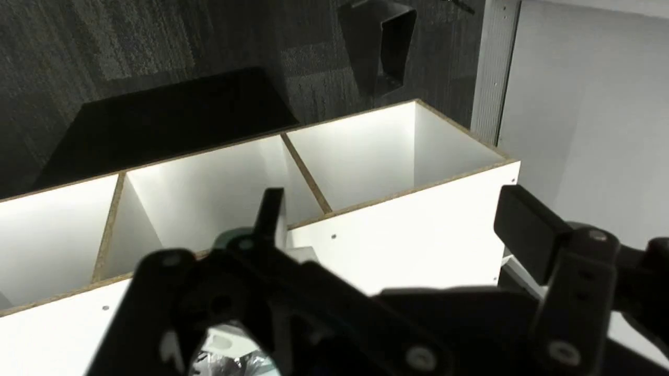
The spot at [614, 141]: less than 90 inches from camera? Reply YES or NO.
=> YES
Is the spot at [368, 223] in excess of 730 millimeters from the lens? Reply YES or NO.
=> NO
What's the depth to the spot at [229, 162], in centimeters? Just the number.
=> 73.9
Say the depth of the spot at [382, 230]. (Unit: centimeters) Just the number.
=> 55.6
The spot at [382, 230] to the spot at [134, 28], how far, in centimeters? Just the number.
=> 84.5
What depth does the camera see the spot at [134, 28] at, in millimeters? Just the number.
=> 967
